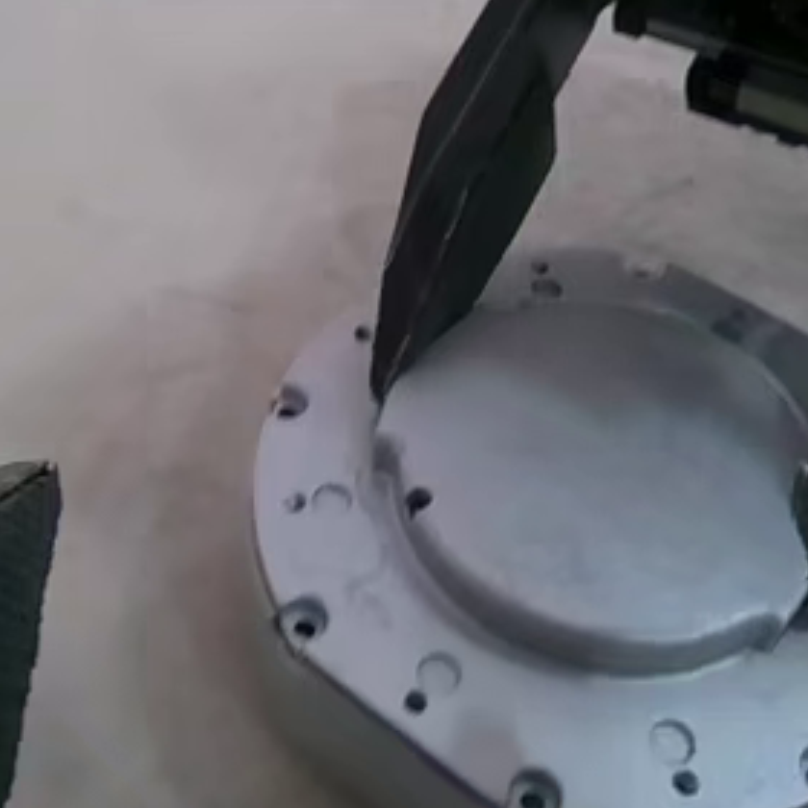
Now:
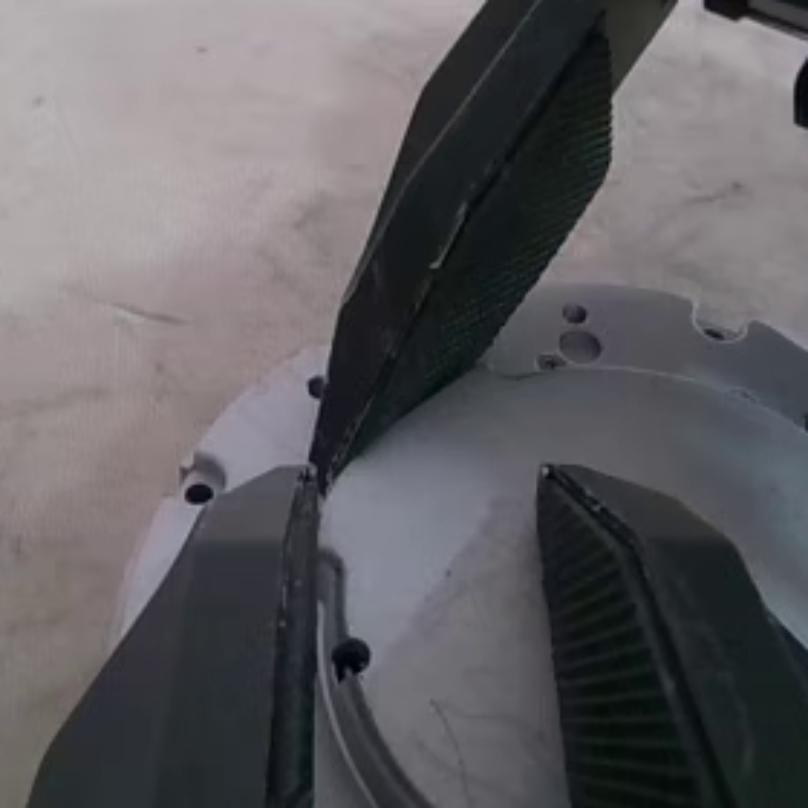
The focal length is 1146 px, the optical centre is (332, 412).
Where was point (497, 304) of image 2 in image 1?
[492, 269]
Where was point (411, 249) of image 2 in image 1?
[426, 233]
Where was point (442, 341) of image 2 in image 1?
[454, 297]
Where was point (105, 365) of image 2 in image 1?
[204, 345]
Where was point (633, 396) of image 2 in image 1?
[594, 328]
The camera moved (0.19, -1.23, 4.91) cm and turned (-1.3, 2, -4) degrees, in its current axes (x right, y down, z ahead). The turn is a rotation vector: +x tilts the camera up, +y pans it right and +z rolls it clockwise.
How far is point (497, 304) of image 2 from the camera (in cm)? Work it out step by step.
In image 1: (492, 269)
Lens distortion: small
Corrected for the turn = (492, 269) rotated by (1.3, -2, 4) degrees = (462, 253)
Disparity in y = 253 - 304 = -51 px
Pixels from centre = 253 - 412 = -159 px
Depth = (focal length * move down - pixels from centre * move ahead) / disparity = (1146 * (-1.23) - (-159) * 4.91) / (-51) = (-1409.58 - (-780.69)) / (-51) = -628.89 / (-51) = 12.3 cm
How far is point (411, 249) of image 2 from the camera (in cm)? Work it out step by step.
In image 1: (426, 233)
Lens distortion: small
Corrected for the turn = (426, 233) rotated by (1.3, -2, 4) degrees = (399, 212)
Disparity in y = 212 - 249 = -37 px
Pixels from centre = 212 - 412 = -200 px
Depth = (focal length * move down - pixels from centre * move ahead) / disparity = (1146 * (-1.23) - (-200) * 4.91) / (-37) = (-1409.58 - (-982)) / (-37) = -427.58 / (-37) = 11.6 cm
